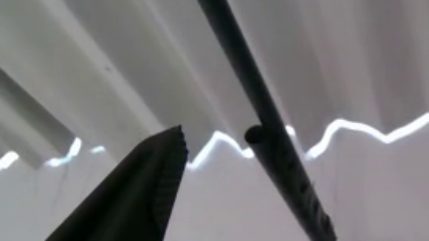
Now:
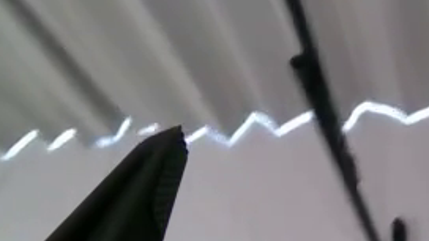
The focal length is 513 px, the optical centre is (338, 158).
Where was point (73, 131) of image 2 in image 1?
[16, 153]
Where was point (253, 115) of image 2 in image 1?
[216, 135]
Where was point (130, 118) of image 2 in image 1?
[80, 139]
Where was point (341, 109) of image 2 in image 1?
[314, 126]
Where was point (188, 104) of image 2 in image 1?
[141, 126]
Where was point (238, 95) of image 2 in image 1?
[198, 113]
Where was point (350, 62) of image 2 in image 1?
[323, 77]
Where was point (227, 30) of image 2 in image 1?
[183, 47]
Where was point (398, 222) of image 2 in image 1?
out of view
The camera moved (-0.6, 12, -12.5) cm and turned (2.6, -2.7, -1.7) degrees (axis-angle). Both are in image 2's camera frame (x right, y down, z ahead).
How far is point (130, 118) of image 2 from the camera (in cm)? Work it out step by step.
Same point in image 1: (80, 139)
Lens distortion: small
Without the rotation = (80, 139) rotated by (-2.6, 2.7, 1.7) degrees = (110, 155)
Disparity in y = 155 - 118 = 37 px
Pixels from centre = 155 - 158 = -3 px
Depth = (focal length * move down - pixels from centre * move ahead) / disparity = (513 * 12 - (-3) * (-12.5)) / 37 = (6156 - 37.5) / 37 = 6118.5 / 37 = 165.4 cm
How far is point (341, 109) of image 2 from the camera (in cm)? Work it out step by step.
Same point in image 1: (314, 126)
Lens distortion: small
Without the rotation = (314, 126) rotated by (-2.6, 2.7, 1.7) degrees = (339, 149)
Disparity in y = 149 - 109 = 40 px
Pixels from centre = 149 - 158 = -9 px
Depth = (focal length * move down - pixels from centre * move ahead) / disparity = (513 * 12 - (-9) * (-12.5)) / 40 = (6156 - 112.5) / 40 = 6043.5 / 40 = 151.1 cm
